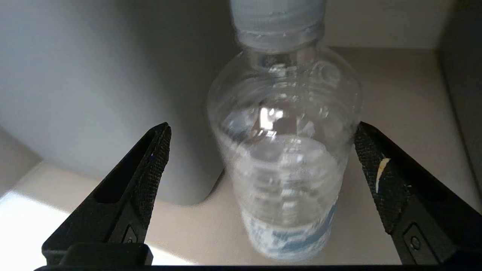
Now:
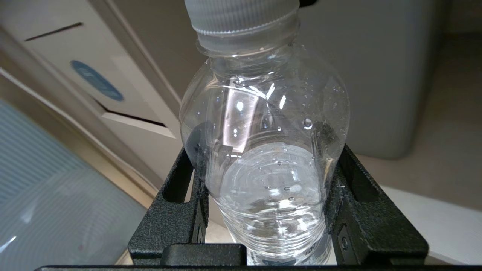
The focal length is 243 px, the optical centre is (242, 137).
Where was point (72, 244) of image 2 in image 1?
out of view
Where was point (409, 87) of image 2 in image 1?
[124, 90]
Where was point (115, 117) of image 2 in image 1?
out of view
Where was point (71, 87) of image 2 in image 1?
out of view
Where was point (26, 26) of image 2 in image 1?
out of view
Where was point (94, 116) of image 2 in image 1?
out of view
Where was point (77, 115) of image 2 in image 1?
out of view
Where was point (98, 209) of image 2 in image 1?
out of view
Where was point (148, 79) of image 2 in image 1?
out of view
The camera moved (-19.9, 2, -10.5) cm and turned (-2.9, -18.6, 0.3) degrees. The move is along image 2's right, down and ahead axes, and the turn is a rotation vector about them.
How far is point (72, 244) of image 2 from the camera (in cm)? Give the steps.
Match in image 1: out of view, so can't triangulate
Depth ~ 74.8 cm
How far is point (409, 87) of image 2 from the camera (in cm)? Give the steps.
Match in image 1: (124, 90)
Lens distortion: small
Corrected for the turn = (124, 90) rotated by (2.9, 18.6, -0.3) degrees = (210, 82)
Shift in x = 210 - 409 = -199 px
Pixels from centre = 210 - 242 = -32 px
Depth = (focal length * move right - pixels from centre * move ahead) / shift = (243 * (-19.9) - (-32) * (-10.5)) / (-199) = (-4835.7 - 336) / (-199) = -5171.7 / (-199) = 26.0 cm
